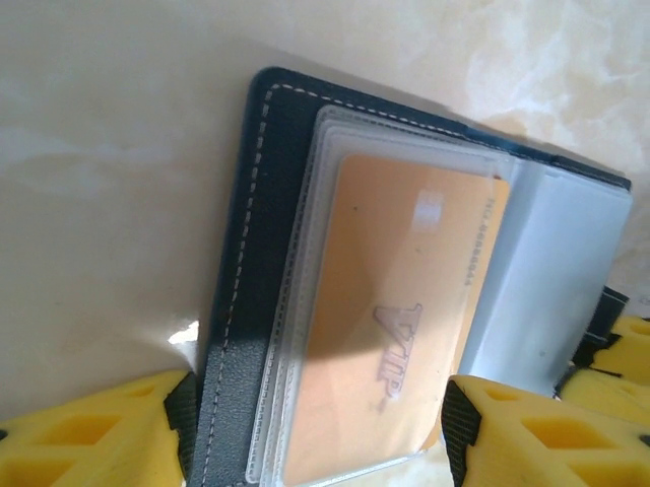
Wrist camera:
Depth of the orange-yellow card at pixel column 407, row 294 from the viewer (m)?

Roughly 0.102 m

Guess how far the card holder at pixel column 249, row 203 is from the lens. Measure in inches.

Roughly 3.2 in

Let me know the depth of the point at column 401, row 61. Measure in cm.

Roughly 9.4 cm

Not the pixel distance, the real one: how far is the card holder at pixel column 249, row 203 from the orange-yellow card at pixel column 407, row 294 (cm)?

Roughly 4.7 cm

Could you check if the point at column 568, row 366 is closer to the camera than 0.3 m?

Yes

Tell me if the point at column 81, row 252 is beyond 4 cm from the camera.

Yes

